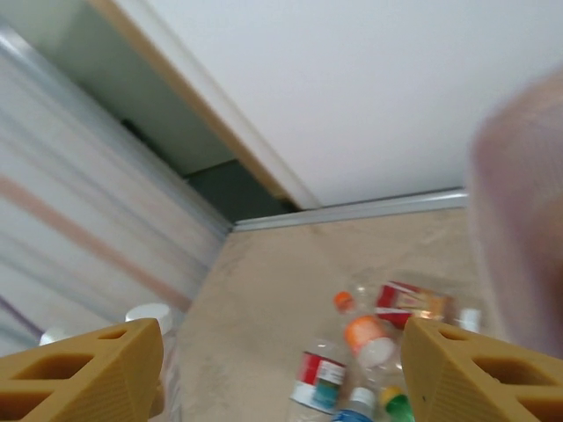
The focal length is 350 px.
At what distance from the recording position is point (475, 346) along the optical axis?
7.4 centimetres

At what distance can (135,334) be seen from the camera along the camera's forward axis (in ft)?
0.263

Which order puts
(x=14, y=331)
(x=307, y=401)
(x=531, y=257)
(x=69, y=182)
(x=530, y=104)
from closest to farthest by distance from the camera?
(x=530, y=104) < (x=531, y=257) < (x=307, y=401) < (x=14, y=331) < (x=69, y=182)

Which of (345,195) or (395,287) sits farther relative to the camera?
(345,195)

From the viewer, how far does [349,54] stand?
0.548 metres

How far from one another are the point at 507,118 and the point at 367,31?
33.8cm

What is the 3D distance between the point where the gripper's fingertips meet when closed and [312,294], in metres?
0.583

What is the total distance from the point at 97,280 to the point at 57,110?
0.395 metres

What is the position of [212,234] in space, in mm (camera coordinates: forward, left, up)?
(1042, 201, -76)

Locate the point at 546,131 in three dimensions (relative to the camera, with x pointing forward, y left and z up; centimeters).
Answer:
(24.3, -18.9, 5.5)

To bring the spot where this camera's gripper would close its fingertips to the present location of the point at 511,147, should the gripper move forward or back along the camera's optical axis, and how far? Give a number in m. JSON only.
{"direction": "forward", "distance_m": 0.148}

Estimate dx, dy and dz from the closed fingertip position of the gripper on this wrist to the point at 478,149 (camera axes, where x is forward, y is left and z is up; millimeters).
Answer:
(136, -132, 73)

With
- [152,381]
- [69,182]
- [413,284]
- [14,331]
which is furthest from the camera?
[69,182]

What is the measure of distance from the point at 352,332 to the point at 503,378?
0.439m

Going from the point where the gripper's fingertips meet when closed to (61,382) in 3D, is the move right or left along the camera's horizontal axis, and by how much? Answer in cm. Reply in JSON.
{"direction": "left", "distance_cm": 3.9}

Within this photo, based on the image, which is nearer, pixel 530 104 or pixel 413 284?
pixel 530 104

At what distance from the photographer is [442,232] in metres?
0.568

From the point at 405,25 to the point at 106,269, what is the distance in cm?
78.6

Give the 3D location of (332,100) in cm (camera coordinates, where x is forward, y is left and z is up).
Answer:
(63.4, -9.8, 19.8)

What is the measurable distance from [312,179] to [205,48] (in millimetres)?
377

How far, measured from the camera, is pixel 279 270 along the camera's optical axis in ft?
2.512

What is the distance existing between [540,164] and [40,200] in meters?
0.856

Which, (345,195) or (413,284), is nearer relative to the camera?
(413,284)

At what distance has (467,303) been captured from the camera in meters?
0.471

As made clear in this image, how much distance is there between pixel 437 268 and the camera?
533 mm

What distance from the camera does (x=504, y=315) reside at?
16.3 centimetres

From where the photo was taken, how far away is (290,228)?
2.758 ft
